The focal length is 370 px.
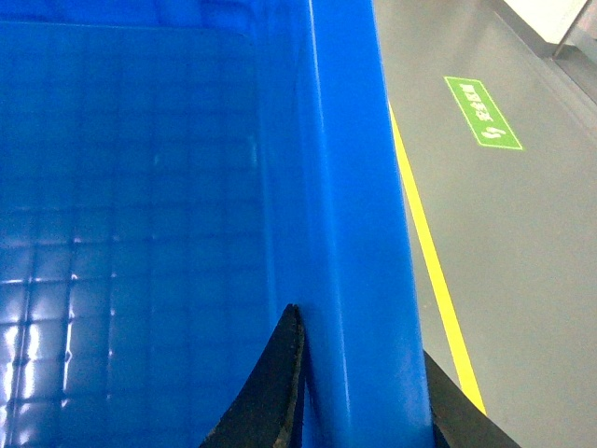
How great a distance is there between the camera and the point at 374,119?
7.3 centimetres

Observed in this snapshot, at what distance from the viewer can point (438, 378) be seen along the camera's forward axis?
66 mm

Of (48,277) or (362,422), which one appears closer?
(362,422)

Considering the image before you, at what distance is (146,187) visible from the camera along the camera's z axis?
0.740 feet

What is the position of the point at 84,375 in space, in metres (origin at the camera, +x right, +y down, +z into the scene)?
(-0.118, 0.078, 0.196)

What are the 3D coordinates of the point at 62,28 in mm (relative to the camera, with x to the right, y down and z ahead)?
(-163, -135, 248)

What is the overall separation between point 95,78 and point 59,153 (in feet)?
0.179

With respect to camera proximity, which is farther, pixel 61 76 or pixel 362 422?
pixel 61 76

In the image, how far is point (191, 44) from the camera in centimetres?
25.3

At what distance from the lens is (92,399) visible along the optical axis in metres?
0.194

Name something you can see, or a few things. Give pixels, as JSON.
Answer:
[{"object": "green floor sign", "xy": [483, 113]}]

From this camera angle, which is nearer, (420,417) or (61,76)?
(420,417)

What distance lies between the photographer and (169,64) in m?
0.247

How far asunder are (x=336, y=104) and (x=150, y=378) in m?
0.184

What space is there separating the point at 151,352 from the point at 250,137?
0.464 feet

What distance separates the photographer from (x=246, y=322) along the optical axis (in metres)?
0.211

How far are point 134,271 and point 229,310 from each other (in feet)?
0.193

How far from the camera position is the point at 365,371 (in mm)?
64
